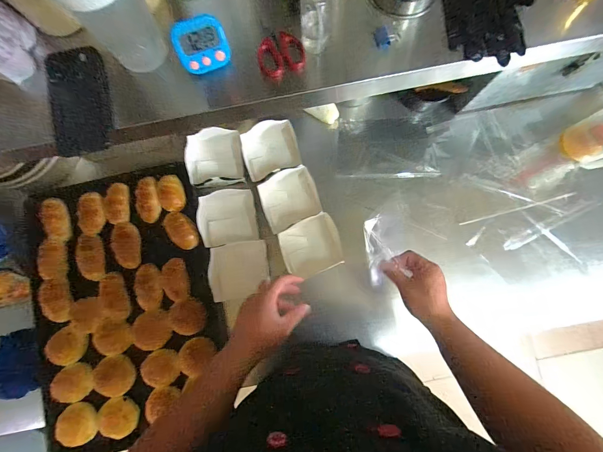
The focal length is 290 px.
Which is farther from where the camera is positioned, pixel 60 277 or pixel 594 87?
pixel 594 87

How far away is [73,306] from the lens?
654 millimetres

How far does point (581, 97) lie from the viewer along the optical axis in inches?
30.04

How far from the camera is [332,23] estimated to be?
20.38 inches

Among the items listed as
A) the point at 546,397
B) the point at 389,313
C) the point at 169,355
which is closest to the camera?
the point at 546,397

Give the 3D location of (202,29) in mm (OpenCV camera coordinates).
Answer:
(-130, -258, 386)

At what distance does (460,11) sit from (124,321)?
2.796ft

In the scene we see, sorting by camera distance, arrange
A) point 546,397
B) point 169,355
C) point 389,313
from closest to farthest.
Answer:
1. point 546,397
2. point 169,355
3. point 389,313

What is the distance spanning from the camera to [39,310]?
0.651 m

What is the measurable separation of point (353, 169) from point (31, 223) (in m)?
0.769

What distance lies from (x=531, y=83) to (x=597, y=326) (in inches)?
60.36

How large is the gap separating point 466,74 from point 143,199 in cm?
78.9

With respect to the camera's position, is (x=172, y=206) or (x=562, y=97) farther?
(x=562, y=97)

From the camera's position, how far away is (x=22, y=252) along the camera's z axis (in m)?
0.665

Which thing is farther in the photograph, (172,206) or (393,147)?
(393,147)

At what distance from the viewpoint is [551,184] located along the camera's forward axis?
72.3 cm

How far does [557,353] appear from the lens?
1.498m

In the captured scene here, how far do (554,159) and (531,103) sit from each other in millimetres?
152

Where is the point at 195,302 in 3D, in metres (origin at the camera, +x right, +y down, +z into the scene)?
(-0.242, 0.175, 0.668)

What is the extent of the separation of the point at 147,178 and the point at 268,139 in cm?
30.0

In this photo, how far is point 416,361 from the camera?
708 mm

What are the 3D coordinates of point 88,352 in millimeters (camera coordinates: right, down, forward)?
(-474, 283, 653)

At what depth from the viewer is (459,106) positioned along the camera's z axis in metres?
0.709
